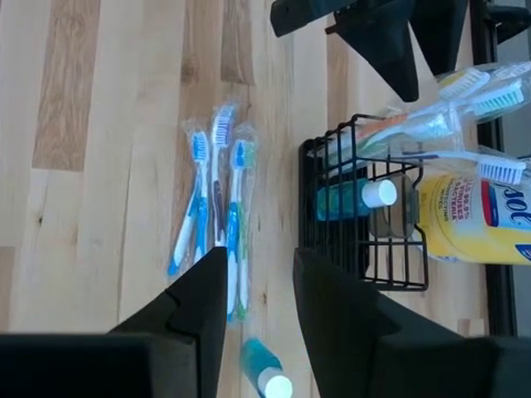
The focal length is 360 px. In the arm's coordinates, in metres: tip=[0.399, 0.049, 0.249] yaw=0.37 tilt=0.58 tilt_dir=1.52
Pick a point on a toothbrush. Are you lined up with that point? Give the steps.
Toothbrush: at (200, 147)
Where the gripper would land: (170, 261)
Error right in the image ≈ 0.023 m
Error up in the image ≈ 0.110 m
Image right, in the arm's axes = (cos(yaw), sin(yaw)) = (cos(0.37), sin(0.37)) = (0.932, 0.362)
Image up, in the arm's axes = (-sin(yaw), cos(yaw)) = (-0.362, 0.932)
Move = error right · image right + error up · image up = 0.023 · (0.932, 0.362) + 0.110 · (-0.362, 0.932) = (-0.018, 0.111) m
Target = tip + move = (0.399, 0.049) + (-0.018, 0.111) = (0.381, 0.160) m
Length of the move = √((-0.018)² + 0.111²) = 0.112 m
Lined up (within 0.02 m)? 0.112 ≥ 0.02, so no
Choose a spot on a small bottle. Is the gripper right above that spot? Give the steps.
Small bottle: at (377, 195)
Where the gripper would land: (170, 261)
Error right in the image ≈ 0.165 m
Error up in the image ≈ 0.056 m
Image right, in the arm's axes = (cos(yaw), sin(yaw)) = (cos(0.37), sin(0.37)) = (0.932, 0.362)
Image up, in the arm's axes = (-sin(yaw), cos(yaw)) = (-0.362, 0.932)
Move = error right · image right + error up · image up = 0.165 · (0.932, 0.362) + 0.056 · (-0.362, 0.932) = (0.134, 0.112) m
Target = tip + move = (0.399, 0.049) + (0.134, 0.112) = (0.533, 0.161) m
Length of the move = √(0.134² + 0.112²) = 0.175 m
Lined up (within 0.02 m)? 0.175 ≥ 0.02, so no
